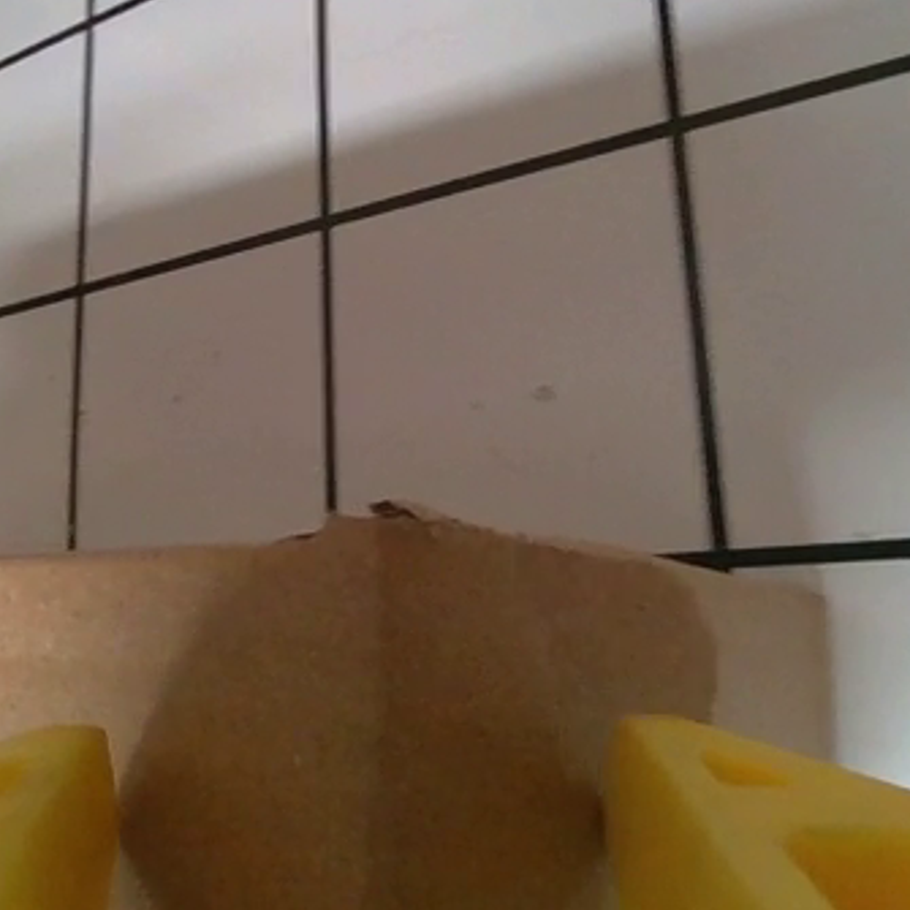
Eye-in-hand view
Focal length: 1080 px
From the end effector fingertips to the cardboard at pixel <357, 713> it is 1.2 centimeters.
